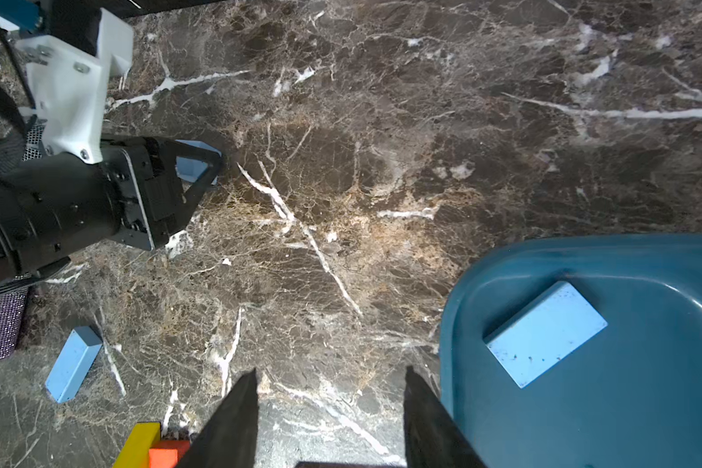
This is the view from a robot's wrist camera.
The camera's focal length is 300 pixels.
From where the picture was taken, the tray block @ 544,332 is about 17.8 centimetres away.
